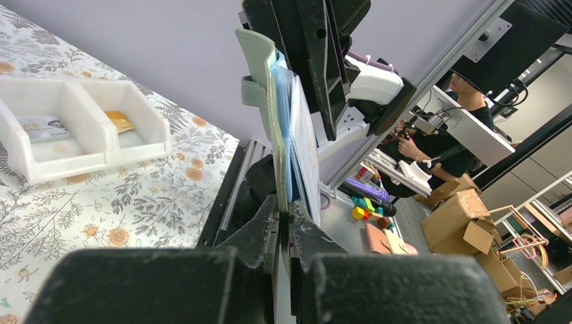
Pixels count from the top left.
The distance between the lens and the spot at pixel 376,177 is 1.152 m.
The distance between the lens and the spot at pixel 378,150 is 1.458 m.
The spot at pixel 36,17 lies at roughly 0.720 m from the camera.
